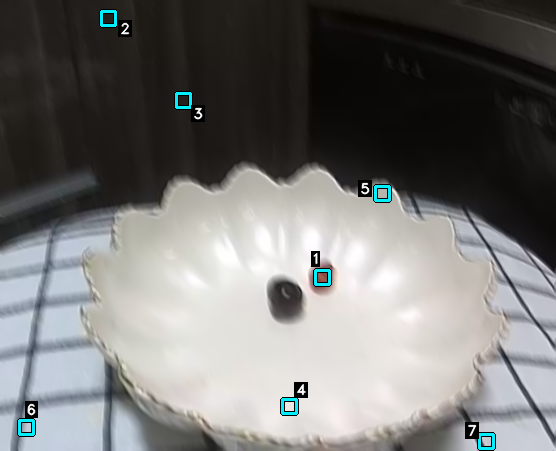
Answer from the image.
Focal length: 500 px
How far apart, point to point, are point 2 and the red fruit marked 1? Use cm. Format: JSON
{"answer_cm": 49.8}

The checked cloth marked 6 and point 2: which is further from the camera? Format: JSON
{"answer": "point 2"}

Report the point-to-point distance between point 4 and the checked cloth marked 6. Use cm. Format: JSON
{"answer_cm": 17.2}

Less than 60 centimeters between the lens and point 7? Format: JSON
{"answer": true}

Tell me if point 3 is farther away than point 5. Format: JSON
{"answer": true}

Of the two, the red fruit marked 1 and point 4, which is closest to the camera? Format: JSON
{"answer": "point 4"}

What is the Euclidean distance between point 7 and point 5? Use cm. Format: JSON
{"answer_cm": 22.0}

